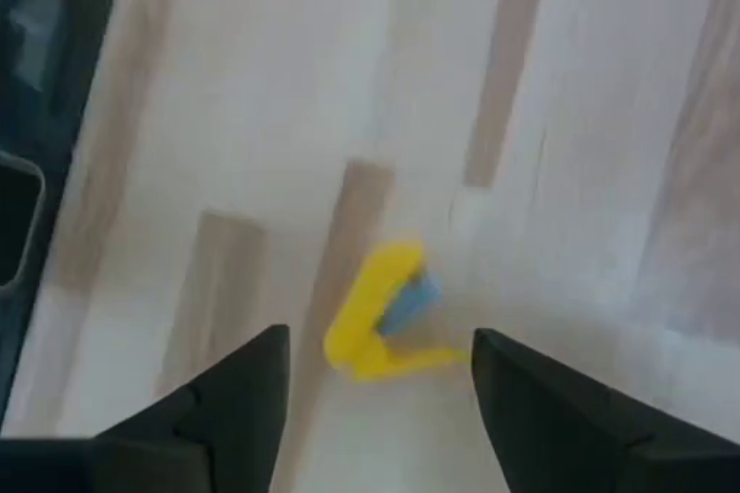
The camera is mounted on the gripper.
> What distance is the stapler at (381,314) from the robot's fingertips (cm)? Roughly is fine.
2 cm
